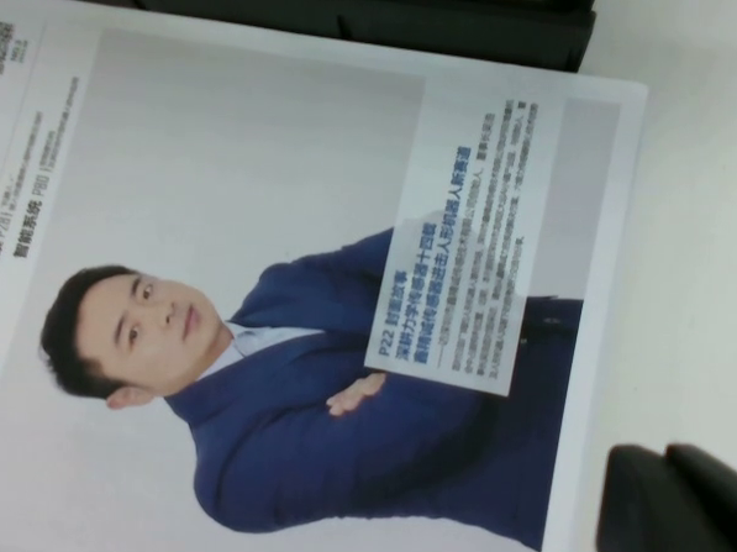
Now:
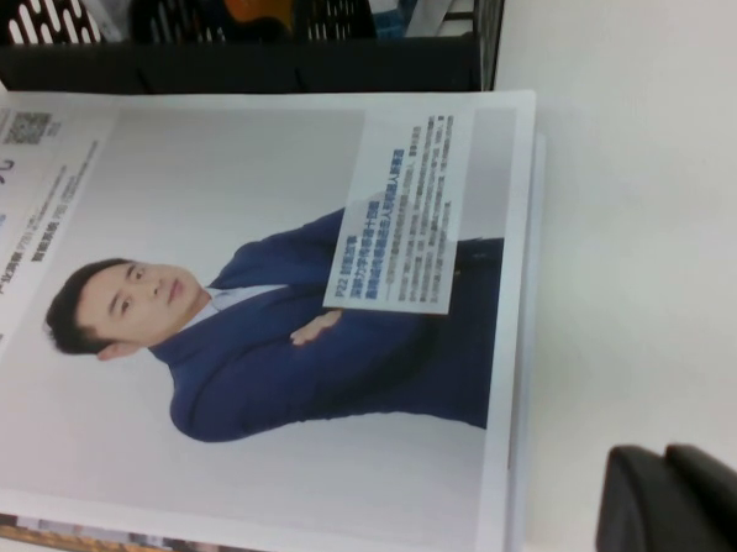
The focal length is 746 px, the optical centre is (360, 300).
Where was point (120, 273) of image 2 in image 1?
[123, 288]
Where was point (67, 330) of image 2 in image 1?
[67, 361]
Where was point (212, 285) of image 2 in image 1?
[234, 320]
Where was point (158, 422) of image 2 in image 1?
[175, 496]
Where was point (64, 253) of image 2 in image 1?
[52, 250]
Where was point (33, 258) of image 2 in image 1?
[16, 252]
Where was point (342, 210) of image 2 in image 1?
[390, 231]
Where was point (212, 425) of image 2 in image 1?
[240, 505]
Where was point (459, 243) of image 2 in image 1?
[529, 300]
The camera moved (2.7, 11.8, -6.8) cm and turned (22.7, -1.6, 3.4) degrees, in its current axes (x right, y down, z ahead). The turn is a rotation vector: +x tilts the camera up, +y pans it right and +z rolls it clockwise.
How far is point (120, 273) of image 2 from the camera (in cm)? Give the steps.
In image 1: (123, 288)
Lens distortion: small
Corrected for the turn = (123, 288) rotated by (-22.7, 1.6, -3.4) degrees = (137, 612)
Disparity in y = 612 − 273 = 339 px
Pixels from centre = 612 − 300 = 312 px
Depth = (focal length × move down − pixels from centre × move ahead) ÷ disparity = (746 × 11.8 − 312 × (-6.8)) ÷ 339 = (8802.8 − (-2121.6)) ÷ 339 = 10924.4 ÷ 339 = 32.2 cm
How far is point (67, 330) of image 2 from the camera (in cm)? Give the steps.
In image 1: (67, 361)
Lens distortion: small
Corrected for the turn = (67, 361) rotated by (-22.7, 1.6, -3.4) degrees = (70, 703)
Disparity in y = 703 − 330 = 373 px
Pixels from centre = 703 − 300 = 403 px
Depth = (focal length × move down − pixels from centre × move ahead) ÷ disparity = (746 × 11.8 − 403 × (-6.8)) ÷ 373 = (8802.8 − (-2740.4)) ÷ 373 = 11543.2 ÷ 373 = 30.9 cm
